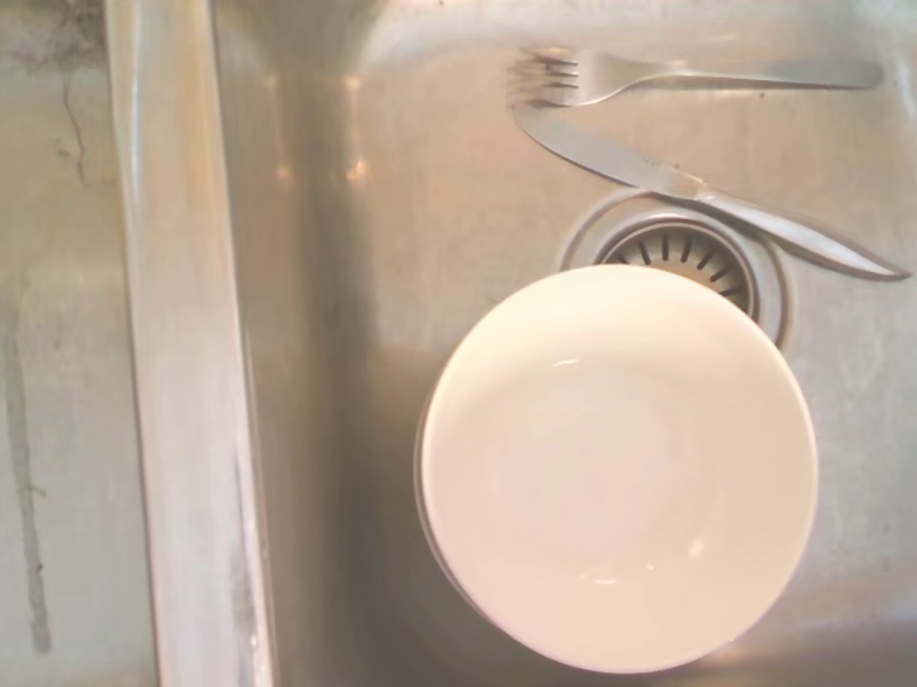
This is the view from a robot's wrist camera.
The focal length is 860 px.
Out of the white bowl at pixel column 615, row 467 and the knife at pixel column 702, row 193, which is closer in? the white bowl
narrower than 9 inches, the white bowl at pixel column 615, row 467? yes
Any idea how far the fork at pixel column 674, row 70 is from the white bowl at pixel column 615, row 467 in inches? ~8.7 inches
